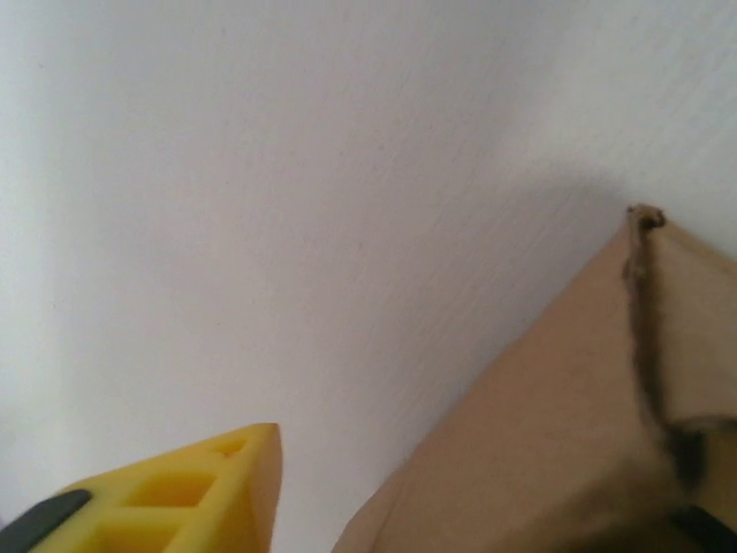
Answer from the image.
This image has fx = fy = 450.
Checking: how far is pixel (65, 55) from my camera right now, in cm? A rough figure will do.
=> 13
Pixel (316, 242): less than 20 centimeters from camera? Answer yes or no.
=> yes
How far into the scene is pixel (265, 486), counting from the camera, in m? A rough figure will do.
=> 0.08
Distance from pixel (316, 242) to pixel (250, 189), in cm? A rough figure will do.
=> 2
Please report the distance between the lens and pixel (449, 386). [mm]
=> 96
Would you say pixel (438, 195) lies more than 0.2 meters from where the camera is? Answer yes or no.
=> no
